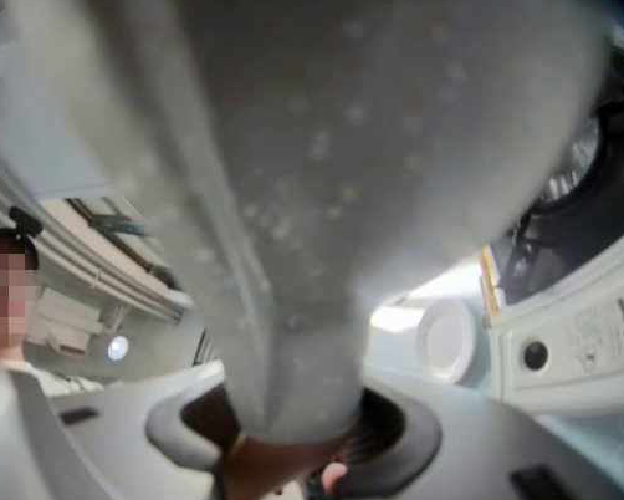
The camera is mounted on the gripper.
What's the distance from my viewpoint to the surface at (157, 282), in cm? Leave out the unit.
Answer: 396
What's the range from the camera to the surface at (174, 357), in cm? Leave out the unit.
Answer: 444
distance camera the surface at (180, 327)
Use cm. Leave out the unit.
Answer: 498
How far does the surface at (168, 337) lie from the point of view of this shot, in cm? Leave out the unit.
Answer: 471
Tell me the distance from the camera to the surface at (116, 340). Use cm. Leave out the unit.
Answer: 320
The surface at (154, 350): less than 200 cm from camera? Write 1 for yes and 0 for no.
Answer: 0
